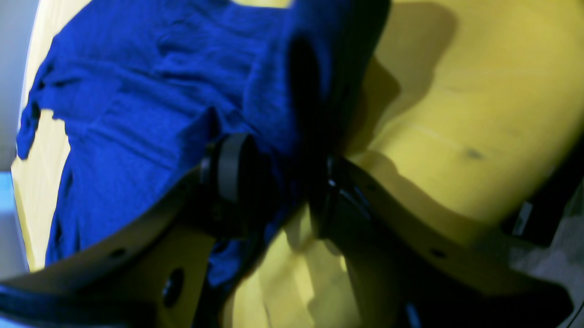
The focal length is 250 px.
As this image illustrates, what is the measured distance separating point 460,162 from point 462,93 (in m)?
0.027

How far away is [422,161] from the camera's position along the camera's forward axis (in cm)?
10.5

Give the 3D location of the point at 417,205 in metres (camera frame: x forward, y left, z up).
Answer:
(0.106, -0.053, -0.017)

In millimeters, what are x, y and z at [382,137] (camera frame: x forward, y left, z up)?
(115, -41, 12)

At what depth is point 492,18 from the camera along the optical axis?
3.61 inches

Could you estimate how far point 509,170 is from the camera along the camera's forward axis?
3.64 inches

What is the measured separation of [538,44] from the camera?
0.086 m

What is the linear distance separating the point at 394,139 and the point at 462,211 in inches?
1.55

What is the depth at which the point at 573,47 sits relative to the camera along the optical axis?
81 mm

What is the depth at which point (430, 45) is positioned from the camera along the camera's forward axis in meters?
0.103

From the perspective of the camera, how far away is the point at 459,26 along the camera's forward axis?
9.7cm

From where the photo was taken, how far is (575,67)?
82 mm

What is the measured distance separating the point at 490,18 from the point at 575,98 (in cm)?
4.0
